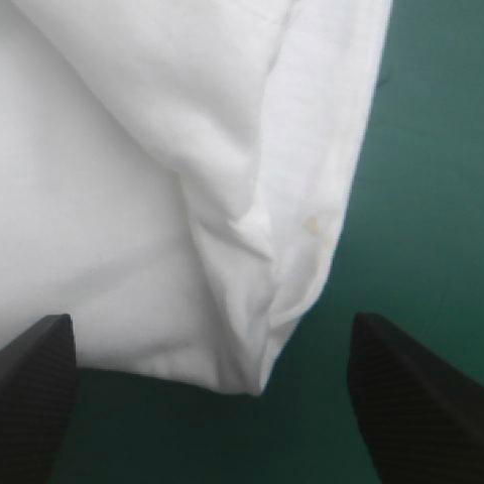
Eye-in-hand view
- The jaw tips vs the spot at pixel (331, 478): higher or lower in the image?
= higher
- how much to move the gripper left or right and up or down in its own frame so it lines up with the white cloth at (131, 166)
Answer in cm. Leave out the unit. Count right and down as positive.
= [-2.0, -4.0]
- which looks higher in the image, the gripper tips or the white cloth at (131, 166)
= the white cloth at (131, 166)
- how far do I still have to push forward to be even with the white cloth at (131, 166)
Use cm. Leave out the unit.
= 2.3
